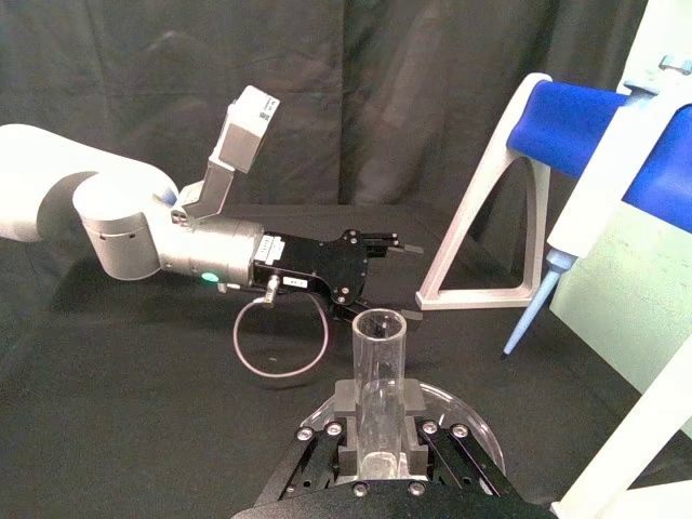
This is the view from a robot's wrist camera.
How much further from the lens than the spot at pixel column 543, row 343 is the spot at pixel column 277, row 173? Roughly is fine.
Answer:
280 millimetres
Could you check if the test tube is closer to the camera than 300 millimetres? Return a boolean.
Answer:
true
